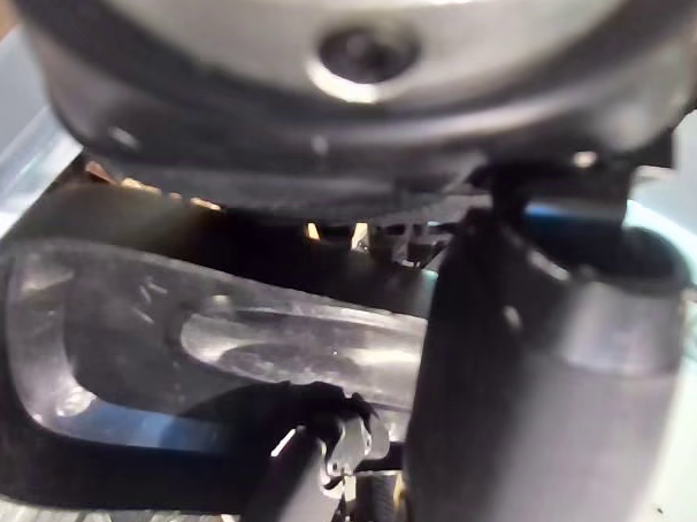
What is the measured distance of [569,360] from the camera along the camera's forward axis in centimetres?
4.0

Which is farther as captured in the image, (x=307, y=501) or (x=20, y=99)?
(x=20, y=99)

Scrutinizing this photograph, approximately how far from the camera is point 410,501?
0.216 ft

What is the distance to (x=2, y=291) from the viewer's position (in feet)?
0.309

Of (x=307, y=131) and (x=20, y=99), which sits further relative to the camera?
(x=20, y=99)

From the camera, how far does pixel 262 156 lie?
54 millimetres

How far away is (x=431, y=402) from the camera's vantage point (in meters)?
0.059

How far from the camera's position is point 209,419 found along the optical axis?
0.137 metres

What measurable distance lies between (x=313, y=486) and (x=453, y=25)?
0.393 ft

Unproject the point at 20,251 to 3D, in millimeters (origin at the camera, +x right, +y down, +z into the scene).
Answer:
(-84, -2, 91)

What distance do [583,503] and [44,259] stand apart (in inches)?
5.06

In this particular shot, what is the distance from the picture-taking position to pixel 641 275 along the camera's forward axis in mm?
40

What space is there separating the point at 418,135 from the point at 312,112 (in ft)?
0.048

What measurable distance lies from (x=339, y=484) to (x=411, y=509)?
0.174ft

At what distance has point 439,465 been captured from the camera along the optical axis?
5.7 cm

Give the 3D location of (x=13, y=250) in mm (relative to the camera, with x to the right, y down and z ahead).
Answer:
(-85, -3, 90)

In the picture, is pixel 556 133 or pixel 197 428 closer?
pixel 556 133

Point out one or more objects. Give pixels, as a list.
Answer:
- shiny housing (211,345)
